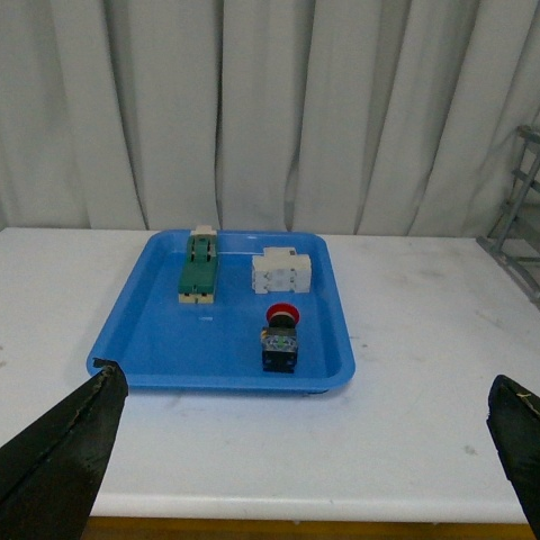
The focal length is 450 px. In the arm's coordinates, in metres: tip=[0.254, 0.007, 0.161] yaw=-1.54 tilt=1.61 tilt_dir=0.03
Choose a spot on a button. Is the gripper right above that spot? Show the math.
Button: at (280, 339)
Where the gripper would land: below the image
Gap right in the image ≈ 0.020 m
Gap up in the image ≈ 0.301 m
Image right, in the arm's axes = (cos(yaw), sin(yaw)) = (cos(-1.54), sin(-1.54)) = (0.031, -1.000)
Image up, in the arm's axes = (-sin(yaw), cos(yaw)) = (1.000, 0.031)
Move = gap right × image right + gap up × image up = 0.020 × (0.031, -1.000) + 0.301 × (1.000, 0.031) = (0.302, -0.011) m
Goal = tip + move = (0.254, 0.007) + (0.302, -0.011) = (0.556, -0.004) m
Distance to move = √(0.302² + (-0.011)²) = 0.302 m
Lined up (within 0.02 m)? 0.302 ≥ 0.02, so no
